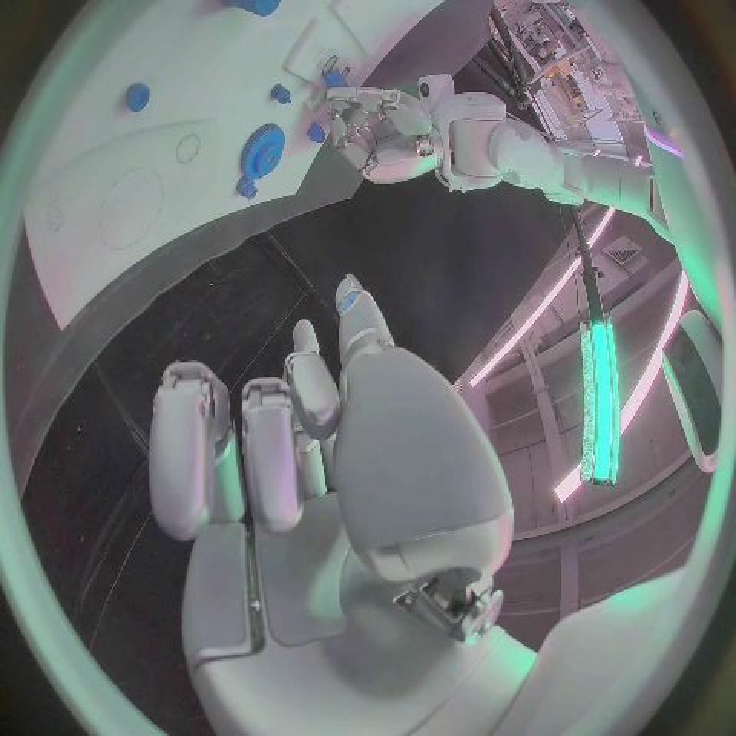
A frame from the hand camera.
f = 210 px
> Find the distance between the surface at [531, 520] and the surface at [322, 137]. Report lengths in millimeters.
About 2992 mm apart.
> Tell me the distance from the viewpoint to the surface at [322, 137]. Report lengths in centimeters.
22.4 cm or so.
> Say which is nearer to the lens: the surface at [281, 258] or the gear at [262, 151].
The nearer one is the gear at [262, 151].
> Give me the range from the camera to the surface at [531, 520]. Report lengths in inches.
Estimated at 65.0 in.
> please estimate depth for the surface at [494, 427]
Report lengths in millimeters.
The depth is 2543 mm.
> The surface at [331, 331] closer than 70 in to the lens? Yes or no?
Yes
